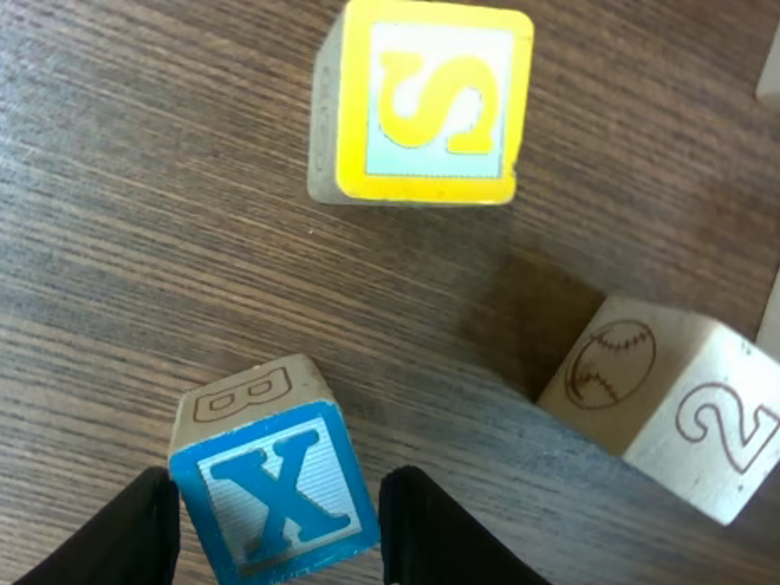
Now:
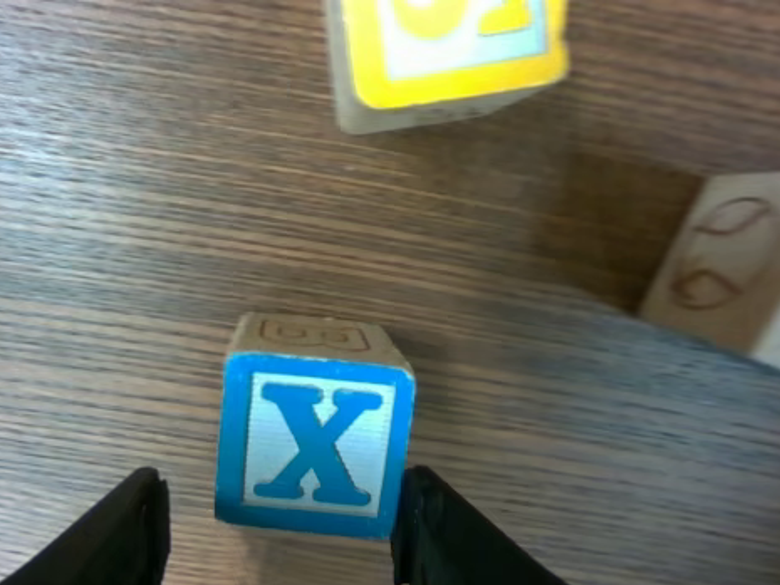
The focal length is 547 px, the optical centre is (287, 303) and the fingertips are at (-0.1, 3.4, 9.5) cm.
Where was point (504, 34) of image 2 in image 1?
[468, 155]
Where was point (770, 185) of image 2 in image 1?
[653, 314]
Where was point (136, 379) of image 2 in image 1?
[69, 398]
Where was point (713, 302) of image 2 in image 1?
[597, 405]
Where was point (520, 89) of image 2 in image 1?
[474, 203]
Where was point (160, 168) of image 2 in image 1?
[130, 198]
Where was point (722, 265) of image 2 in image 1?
[608, 374]
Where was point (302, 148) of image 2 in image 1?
[270, 205]
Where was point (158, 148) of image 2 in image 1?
[132, 179]
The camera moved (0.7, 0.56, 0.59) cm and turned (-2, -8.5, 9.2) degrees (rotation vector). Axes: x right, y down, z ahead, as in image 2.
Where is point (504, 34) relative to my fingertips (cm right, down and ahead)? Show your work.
Match in image 1: (468, 155)
Lens distortion: small
Without the rotation = (468, 155) rotated by (2, 8.5, -9.2) degrees = (535, 89)
Disparity in y = 89 - 34 = 55 px
Pixels from centre = 89 - 303 = -214 px
Depth = (focal length * move down - pixels from centre * move ahead) / disparity = (547 * 0.56 - (-214) * 0.59) / 55 = (306.32 - (-126.26)) / 55 = 432.58 / 55 = 7.9 cm
Right of the camera = (x - centre x) * depth / focal length = (504 - 287) * 7.9 / 547 = 3.1 cm
Down from the camera = (y - centre y) * depth / focal length = (34 - 303) * 7.9 / 547 = -3.9 cm
Offset = (right, down, depth) - fingertips = (3.1, -3.9, 7.9) - (-0.1, 3.4, 9.5) = (3.2, -7.3, -1.6) cm
Between the fingers? no
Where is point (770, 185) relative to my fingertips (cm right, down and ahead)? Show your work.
Match in image 1: (653, 314)
Lens distortion: small
Without the rotation = (653, 314) rotated by (2, 8.5, -9.2) degrees = (780, 222)
Disparity in y = 222 - 185 = 37 px
Pixels from centre = 222 - 303 = -81 px
Depth = (focal length * move down - pixels from centre * move ahead) / disparity = (547 * 0.56 - (-81) * 0.59) / 37 = (306.32 - (-47.79)) / 37 = 354.11 / 37 = 9.6 cm
Right of the camera ≈ 8.6 cm
Down from the camera ≈ -2.1 cm
Offset = (right, down, depth) - fingertips = (8.6, -2.1, 9.6) - (-0.1, 3.4, 9.5) = (8.7, -5.5, 0.1) cm
Between the fingers? no
